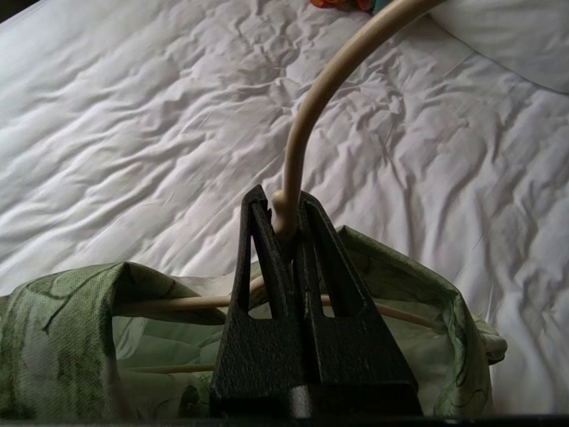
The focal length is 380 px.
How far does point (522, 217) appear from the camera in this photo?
24.00 inches

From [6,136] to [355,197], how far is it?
0.57 metres

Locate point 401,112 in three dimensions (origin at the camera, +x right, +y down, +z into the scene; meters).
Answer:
(0.199, -0.174, 0.674)

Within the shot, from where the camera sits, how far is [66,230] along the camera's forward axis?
53.3 centimetres

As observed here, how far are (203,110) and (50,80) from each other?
279 millimetres

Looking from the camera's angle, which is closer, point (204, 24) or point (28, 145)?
point (28, 145)

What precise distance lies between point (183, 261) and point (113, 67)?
38.4cm

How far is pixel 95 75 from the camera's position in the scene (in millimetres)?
644

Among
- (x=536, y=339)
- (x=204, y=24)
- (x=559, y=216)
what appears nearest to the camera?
(x=536, y=339)

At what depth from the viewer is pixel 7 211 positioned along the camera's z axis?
53.6 centimetres

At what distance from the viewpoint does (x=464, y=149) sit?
0.65 meters

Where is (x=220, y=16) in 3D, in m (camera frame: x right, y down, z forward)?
(-0.125, -0.375, 0.718)

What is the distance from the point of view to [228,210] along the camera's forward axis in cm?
57.1

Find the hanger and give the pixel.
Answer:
(312, 107)

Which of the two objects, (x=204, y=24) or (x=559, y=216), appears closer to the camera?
(x=559, y=216)

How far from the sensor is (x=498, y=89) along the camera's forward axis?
0.71 m

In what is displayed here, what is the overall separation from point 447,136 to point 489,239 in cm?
18.6

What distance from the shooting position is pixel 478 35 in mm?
710
